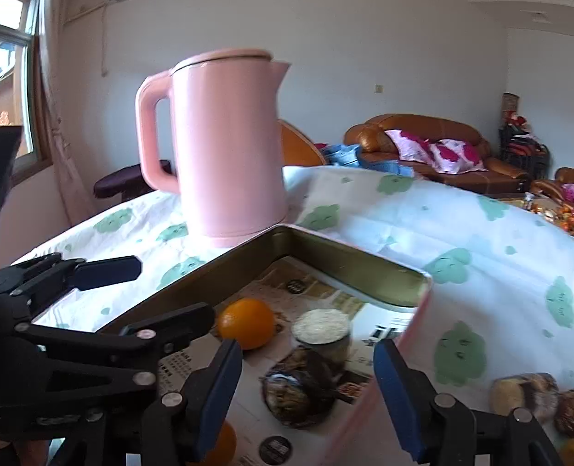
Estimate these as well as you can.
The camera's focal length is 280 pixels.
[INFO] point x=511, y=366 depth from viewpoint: 0.14m.
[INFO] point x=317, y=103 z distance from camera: 2.42m.
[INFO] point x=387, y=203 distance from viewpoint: 0.34m.
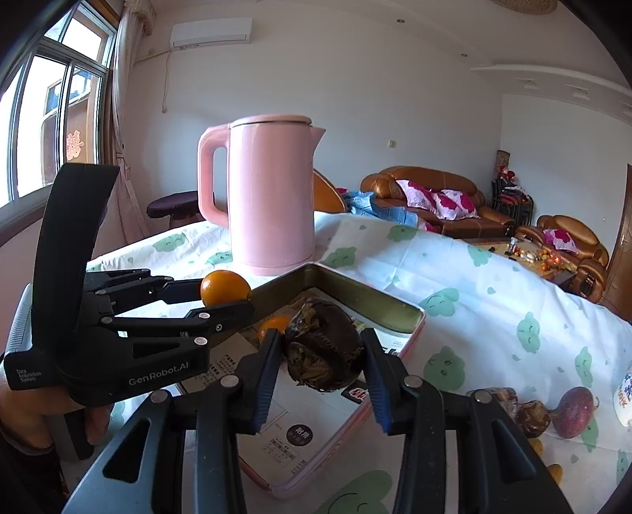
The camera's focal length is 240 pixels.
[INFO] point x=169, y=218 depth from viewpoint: 1.98m.
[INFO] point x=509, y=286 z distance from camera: 0.27m.
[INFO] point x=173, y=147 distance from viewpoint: 1.79m.
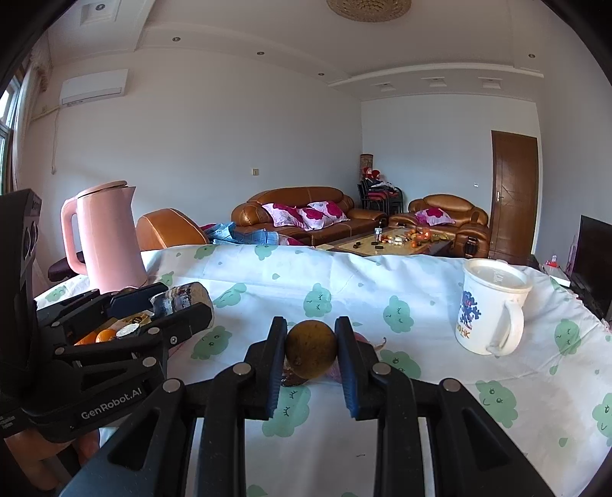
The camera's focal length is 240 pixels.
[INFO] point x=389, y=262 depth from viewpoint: 0.37m.
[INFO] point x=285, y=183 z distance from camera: 3.20m.
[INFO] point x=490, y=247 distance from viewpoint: 3.07m.
